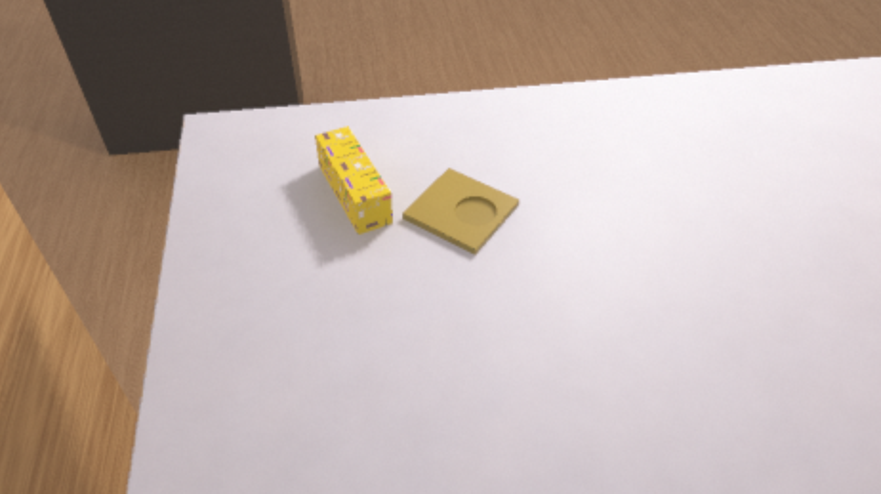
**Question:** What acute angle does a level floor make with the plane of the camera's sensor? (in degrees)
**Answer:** 43

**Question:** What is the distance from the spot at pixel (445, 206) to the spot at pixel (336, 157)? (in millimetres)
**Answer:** 114

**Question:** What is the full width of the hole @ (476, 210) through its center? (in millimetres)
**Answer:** 40

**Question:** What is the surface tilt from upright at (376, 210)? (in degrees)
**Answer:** 0

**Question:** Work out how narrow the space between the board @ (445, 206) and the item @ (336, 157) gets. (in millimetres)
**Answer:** 11

